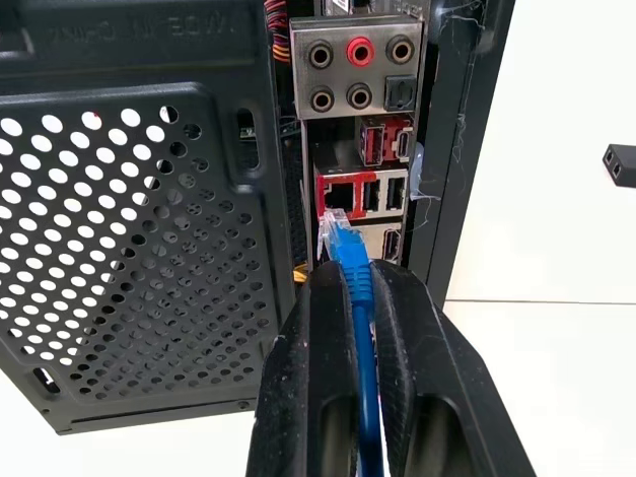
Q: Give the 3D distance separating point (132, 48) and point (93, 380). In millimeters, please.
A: approximately 146 mm
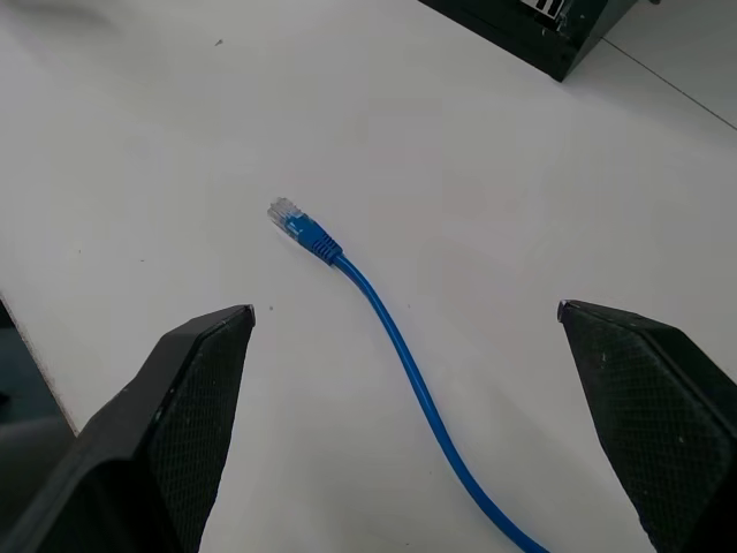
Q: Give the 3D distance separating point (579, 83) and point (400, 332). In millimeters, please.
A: approximately 224 mm
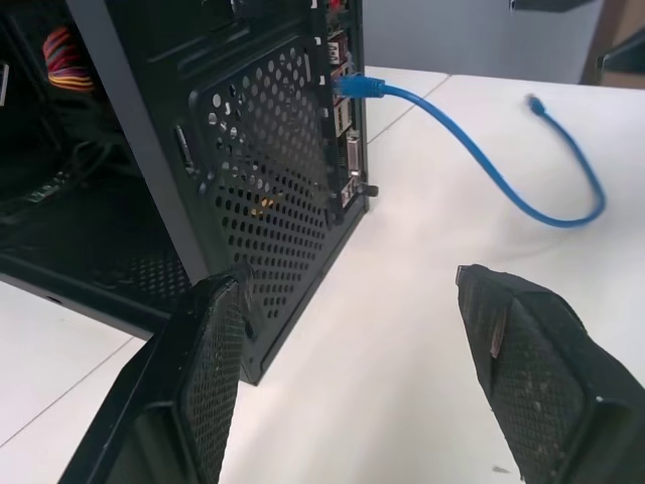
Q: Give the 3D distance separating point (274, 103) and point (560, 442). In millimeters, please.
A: approximately 176 mm
